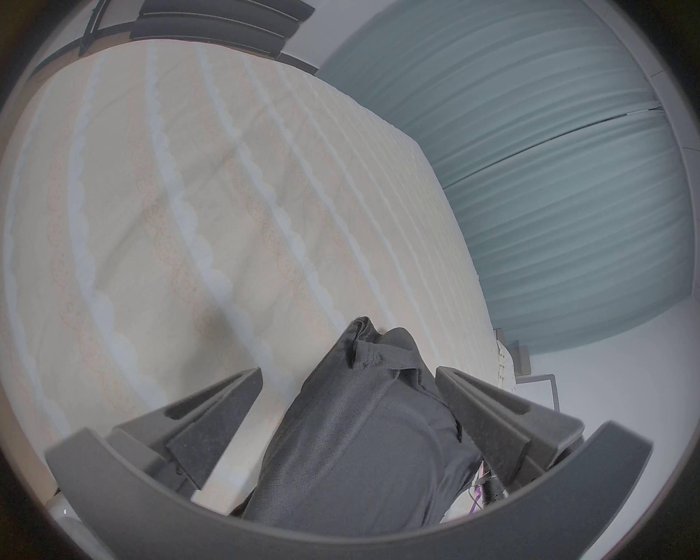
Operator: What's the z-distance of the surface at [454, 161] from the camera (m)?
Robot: Approx. 1.087 metres.
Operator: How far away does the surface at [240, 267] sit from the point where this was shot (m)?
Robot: Approx. 0.129 metres.
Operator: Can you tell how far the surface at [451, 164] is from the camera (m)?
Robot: Approx. 1.108 metres.
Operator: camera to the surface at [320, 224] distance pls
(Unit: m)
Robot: Approx. 0.200 metres.
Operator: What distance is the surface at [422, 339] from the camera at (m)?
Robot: Approx. 0.294 metres.
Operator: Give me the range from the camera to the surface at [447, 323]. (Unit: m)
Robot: Approx. 0.398 metres.
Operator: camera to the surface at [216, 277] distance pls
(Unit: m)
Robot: Approx. 0.115 metres.
